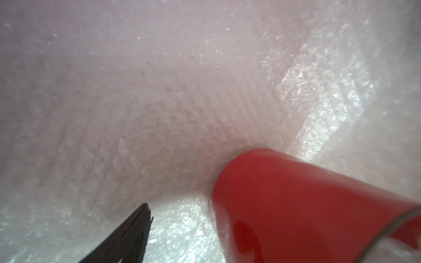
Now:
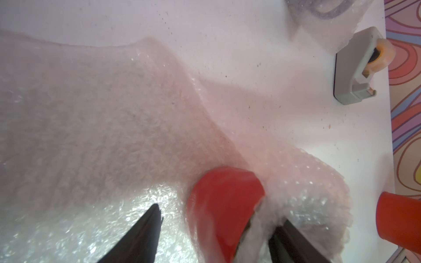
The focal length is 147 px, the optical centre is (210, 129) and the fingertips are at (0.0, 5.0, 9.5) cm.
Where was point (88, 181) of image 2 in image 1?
[97, 143]
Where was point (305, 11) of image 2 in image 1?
out of view
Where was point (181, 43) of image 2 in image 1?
out of view
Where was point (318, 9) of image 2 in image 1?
out of view
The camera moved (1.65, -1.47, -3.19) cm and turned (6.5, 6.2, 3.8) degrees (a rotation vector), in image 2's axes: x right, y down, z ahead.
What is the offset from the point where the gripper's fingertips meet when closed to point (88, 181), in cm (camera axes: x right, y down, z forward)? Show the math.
Match in image 1: (97, 143)
Lens distortion: small
Corrected for the turn = (97, 143) rotated by (-6.5, -6.2, -3.8) degrees = (68, 171)
Parallax in x = 68 - 88 = -20 px
Pixels from centre = 68 - 210 = -142 px
Depth = (focal length * move right - pixels from centre * move ahead) / parallax = (147 * 1.65 - (-142) * (-3.19)) / (-20) = (242.55 - 452.98) / (-20) = -210.43 / (-20) = 10.5 cm
Right of the camera ≈ -8.7 cm
Down from the camera ≈ 3.5 cm
From the fingertips = (right, down, depth) - fingertips = (-8.7, 3.5, 10.5) - (0.0, 5.0, 9.5) = (-8.7, -1.5, 1.0) cm
Would the fingertips close on that exact spot? no
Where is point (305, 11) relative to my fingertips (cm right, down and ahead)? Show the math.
Match in image 1: out of view, so can't triangulate
Depth ≈ 20.3 cm
Right of the camera ≈ 13.2 cm
Down from the camera ≈ -15.3 cm
From the fingertips = (right, down, depth) - fingertips = (13.2, -15.3, 20.3) - (0.0, 5.0, 9.5) = (13.2, -20.3, 10.8) cm
Would the fingertips close on that exact spot? no
